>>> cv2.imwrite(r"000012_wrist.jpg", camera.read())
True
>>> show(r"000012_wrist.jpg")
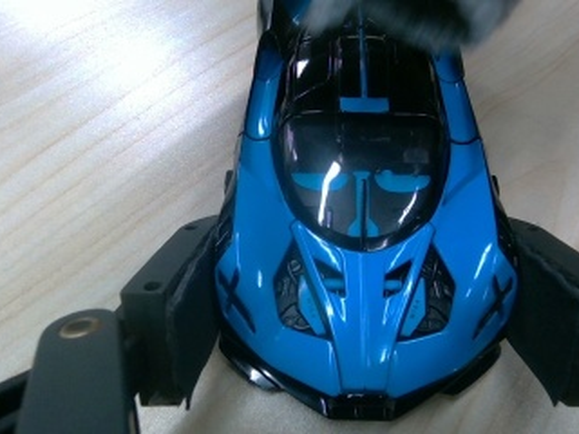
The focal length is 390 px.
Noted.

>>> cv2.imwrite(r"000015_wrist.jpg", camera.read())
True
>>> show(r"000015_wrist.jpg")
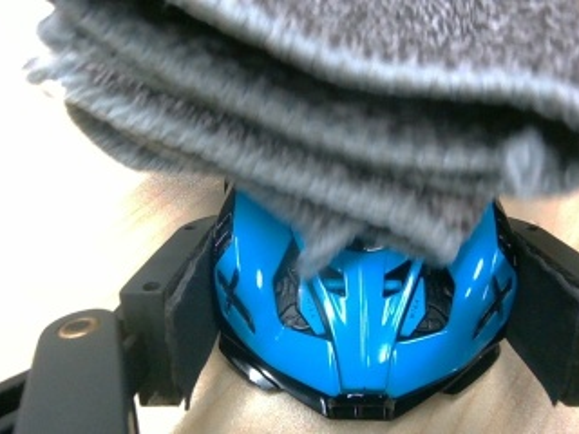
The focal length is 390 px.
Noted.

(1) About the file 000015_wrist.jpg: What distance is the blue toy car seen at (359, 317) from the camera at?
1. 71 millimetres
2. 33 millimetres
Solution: 1
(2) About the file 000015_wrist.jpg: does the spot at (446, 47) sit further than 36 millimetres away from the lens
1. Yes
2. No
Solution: 1
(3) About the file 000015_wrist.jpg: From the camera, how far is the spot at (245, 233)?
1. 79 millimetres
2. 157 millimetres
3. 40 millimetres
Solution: 1
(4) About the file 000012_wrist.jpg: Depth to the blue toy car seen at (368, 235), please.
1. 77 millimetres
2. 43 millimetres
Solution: 1
